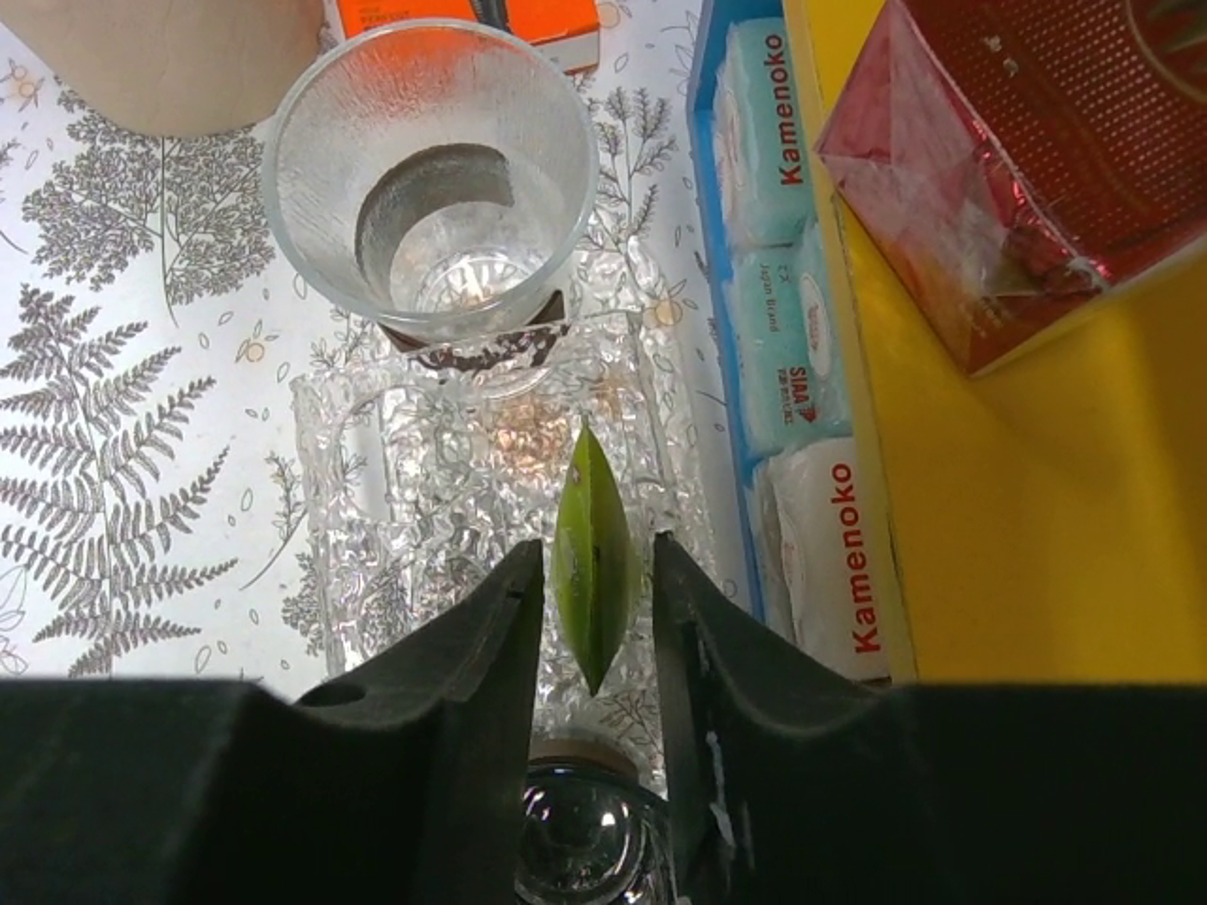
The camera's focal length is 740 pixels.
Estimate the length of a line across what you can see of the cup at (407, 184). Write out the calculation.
True size ≈ 8.2 cm
Opposite edges: (267, 205), (597, 156)
Size in pixels = √((597 − 267)² + (205 − 156)²) = 334 px
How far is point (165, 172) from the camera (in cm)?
30.5
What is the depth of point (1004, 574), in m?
0.136
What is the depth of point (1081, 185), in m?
0.105
